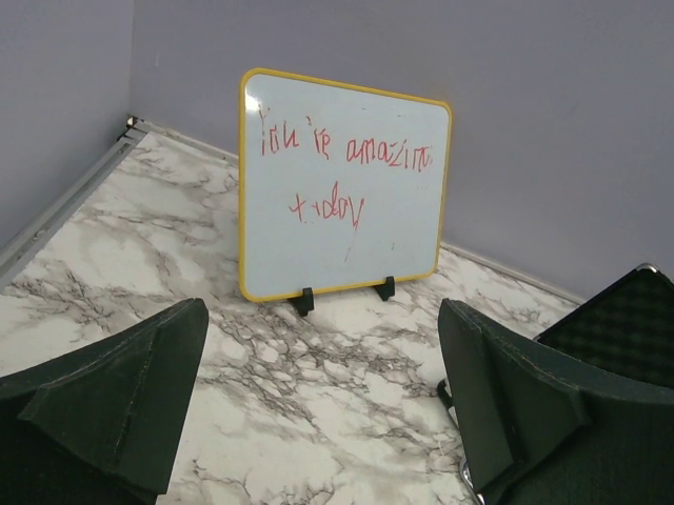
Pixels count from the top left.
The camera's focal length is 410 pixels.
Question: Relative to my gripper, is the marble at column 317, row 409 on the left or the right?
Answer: Left, judging by the image.

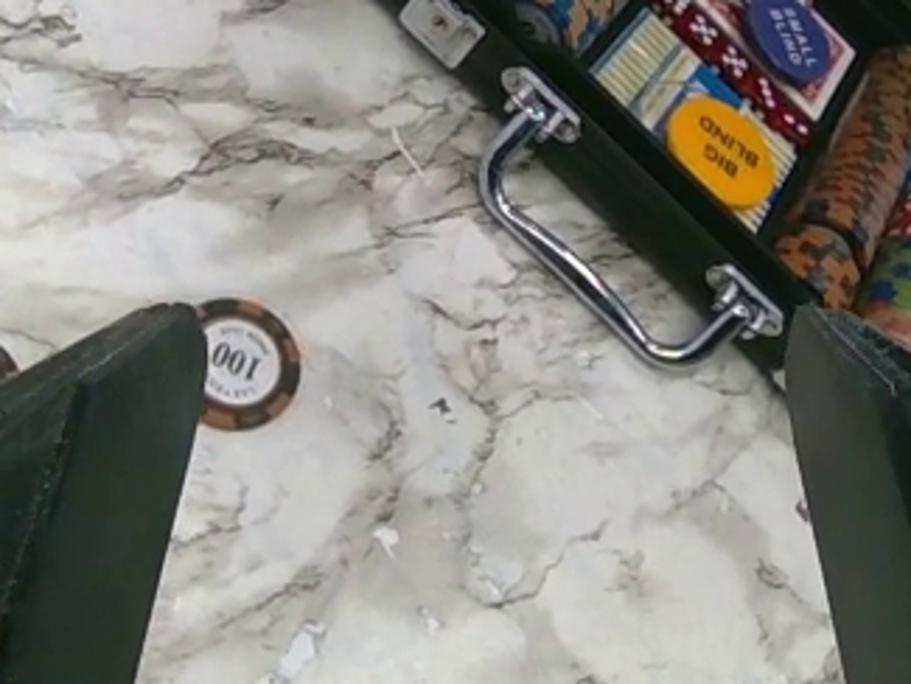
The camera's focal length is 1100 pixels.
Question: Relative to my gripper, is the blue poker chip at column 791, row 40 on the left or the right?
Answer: Right, judging by the image.

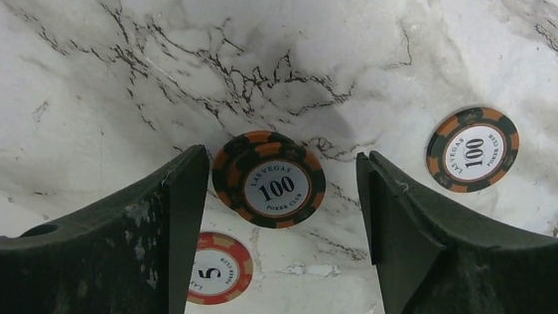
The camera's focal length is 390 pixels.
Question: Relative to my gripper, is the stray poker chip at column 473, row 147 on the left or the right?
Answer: Right, judging by the image.

